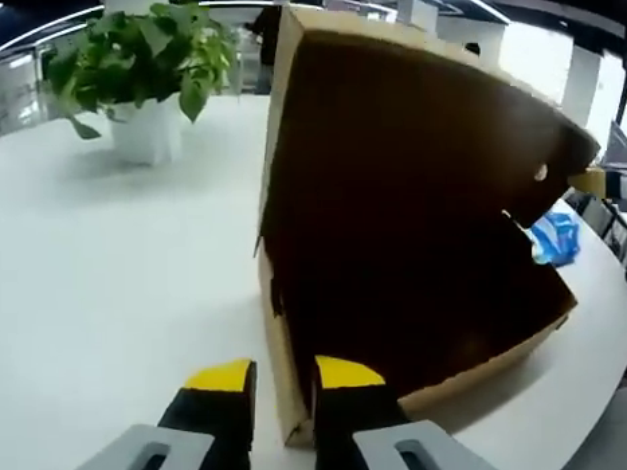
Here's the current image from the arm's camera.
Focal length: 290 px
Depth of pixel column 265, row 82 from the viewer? Its depth is about 248.7 centimeters.
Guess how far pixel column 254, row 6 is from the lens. Looks like 472.7 centimeters.
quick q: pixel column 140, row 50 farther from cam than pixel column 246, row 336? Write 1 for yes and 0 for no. 1
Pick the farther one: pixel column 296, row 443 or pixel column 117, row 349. Pixel column 117, row 349 is the farther one.
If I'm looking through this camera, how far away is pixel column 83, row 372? 16.4 centimeters or so.
